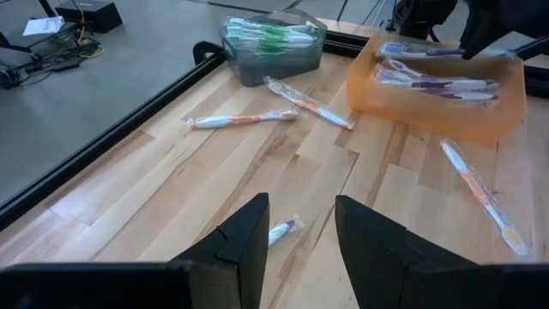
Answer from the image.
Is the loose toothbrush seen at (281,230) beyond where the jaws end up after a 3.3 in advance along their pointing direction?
yes
